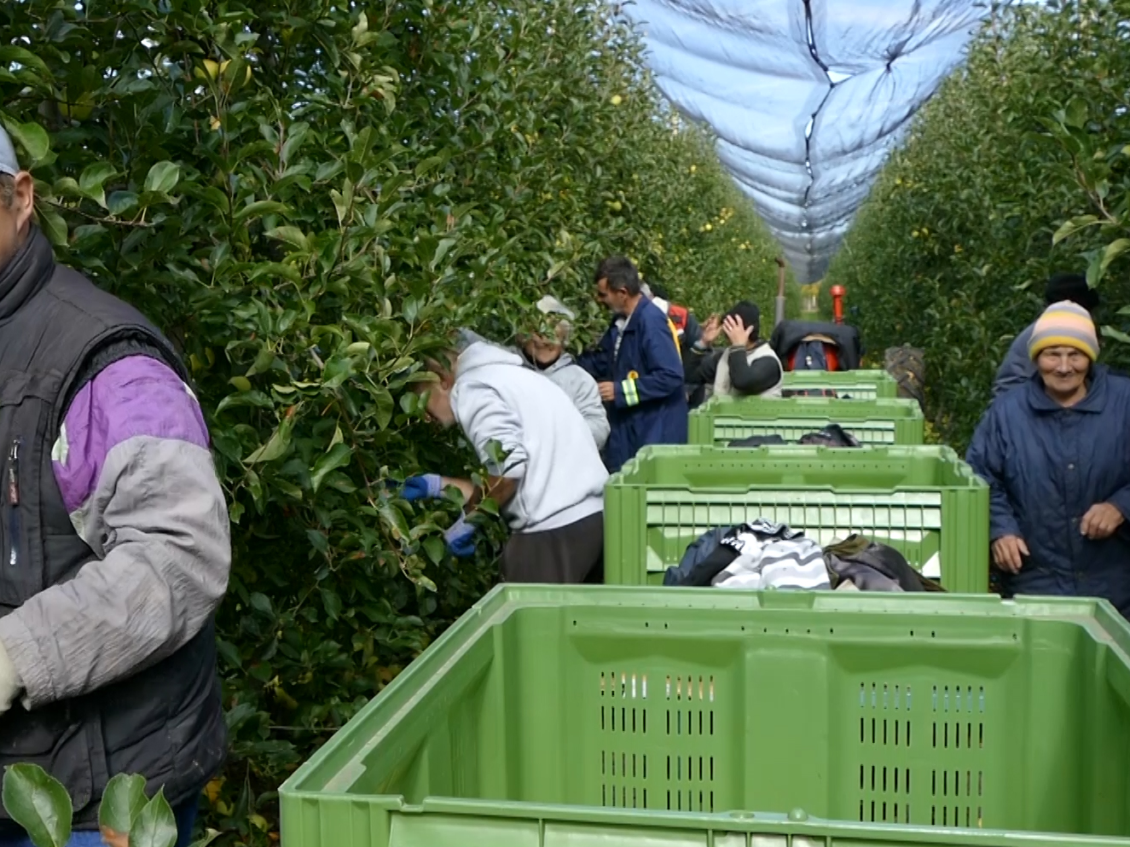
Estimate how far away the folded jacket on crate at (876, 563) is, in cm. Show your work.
Endpoints: (831, 581), (943, 587)
True span: about 22.8 cm
Span in the image = sqrt((943 - 831)^2 + (587 - 581)^2) = 112 px
Focal length: about 1510 px
Distance = focal length * true span / span in the image = 1510 * 22.8 / 112 = 307.4 cm
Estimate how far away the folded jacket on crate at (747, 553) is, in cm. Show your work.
Endpoints: (663, 578), (830, 578)
True span: about 35.1 cm
Span in the image = 830 - 663 = 167 px
Distance = focal length * true span / span in the image = 1510 * 35.1 / 167 = 317.4 cm
